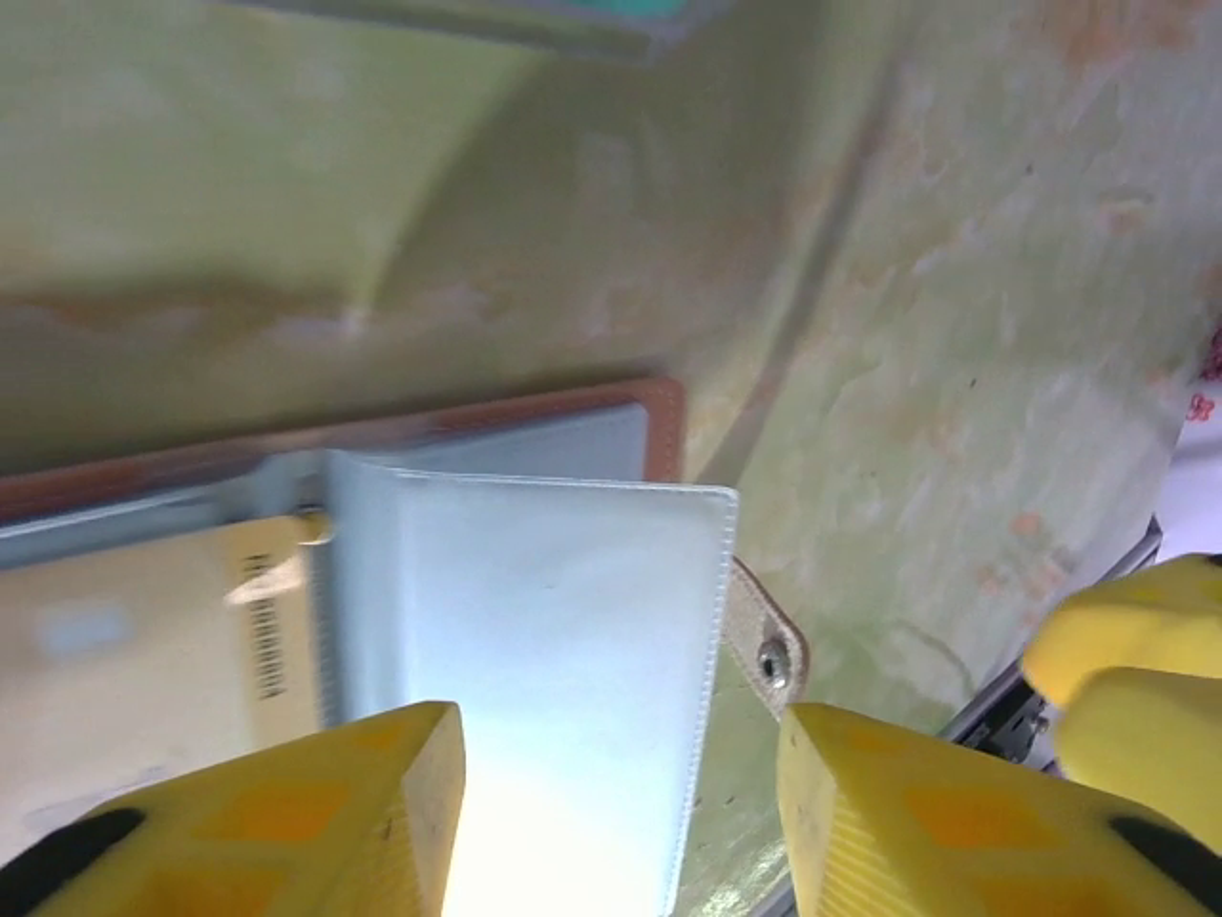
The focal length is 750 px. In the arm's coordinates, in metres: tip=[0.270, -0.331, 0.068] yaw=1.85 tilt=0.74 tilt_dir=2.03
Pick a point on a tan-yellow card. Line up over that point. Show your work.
Tan-yellow card: pixel (132, 652)
Spot straight below the gripper: (490, 593)
Offset right in the picture ≈ -0.046 m
Offset up in the picture ≈ 0.002 m
Picture right, in the arm's axes = (cos(yaw), sin(yaw)) = (cos(1.85), sin(1.85)) = (-0.276, 0.961)
Picture up, in the arm's axes = (-sin(yaw), cos(yaw)) = (-0.961, -0.276)
Move = offset right × picture right + offset up × picture up = -0.046 × (-0.276, 0.961) + 0.002 × (-0.961, -0.276) = (0.011, -0.045) m
Target = tip + move = (0.270, -0.331) + (0.011, -0.045) = (0.281, -0.376) m
Length of the move = √(0.011² + (-0.045)²) = 0.046 m
Lined up before moving (within 0.02 m)? 0.046 ≥ 0.02, so no
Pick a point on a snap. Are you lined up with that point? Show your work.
Snap: pixel (768, 660)
Spot straight below the gripper: (490, 593)
Offset right in the picture ≈ 0.058 m
Offset up in the picture ≈ -0.035 m
Picture right, in the arm's axes = (cos(yaw), sin(yaw)) = (cos(1.85), sin(1.85)) = (-0.276, 0.961)
Picture up, in the arm's axes = (-sin(yaw), cos(yaw)) = (-0.961, -0.276)
Move = offset right × picture right + offset up × picture up = 0.058 × (-0.276, 0.961) + (-0.035) × (-0.961, -0.276) = (0.018, 0.065) m
Target = tip + move = (0.270, -0.331) + (0.018, 0.065) = (0.288, -0.266) m
Length of the move = √(0.018² + 0.065²) = 0.067 m
Lined up (within 0.02 m)? 0.067 ≥ 0.02, so no
